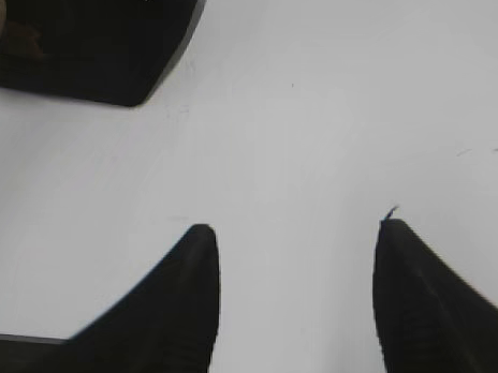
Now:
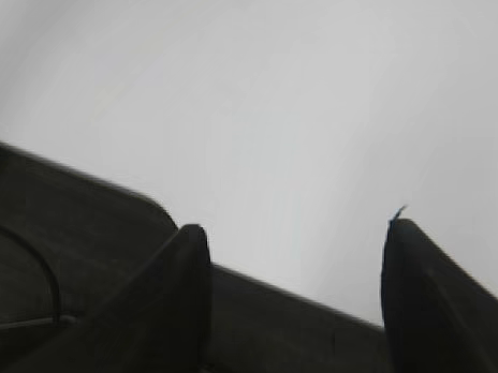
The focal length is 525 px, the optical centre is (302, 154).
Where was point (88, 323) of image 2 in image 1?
on the gripper
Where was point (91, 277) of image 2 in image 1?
out of view
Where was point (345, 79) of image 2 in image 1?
[281, 185]
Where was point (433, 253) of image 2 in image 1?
on the gripper
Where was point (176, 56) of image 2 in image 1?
[117, 205]
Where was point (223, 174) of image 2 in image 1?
hidden
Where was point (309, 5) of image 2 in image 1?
[233, 129]
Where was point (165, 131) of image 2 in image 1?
[119, 280]
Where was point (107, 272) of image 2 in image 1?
out of view
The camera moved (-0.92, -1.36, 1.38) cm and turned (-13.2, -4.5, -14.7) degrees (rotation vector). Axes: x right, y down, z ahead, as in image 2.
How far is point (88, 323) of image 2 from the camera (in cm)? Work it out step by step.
Match in image 1: it moves with the camera, so can't triangulate
Estimated depth ~ 7.9 cm
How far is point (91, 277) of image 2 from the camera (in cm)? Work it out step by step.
Match in image 1: out of view, so can't triangulate
Estimated depth ~ 118.4 cm
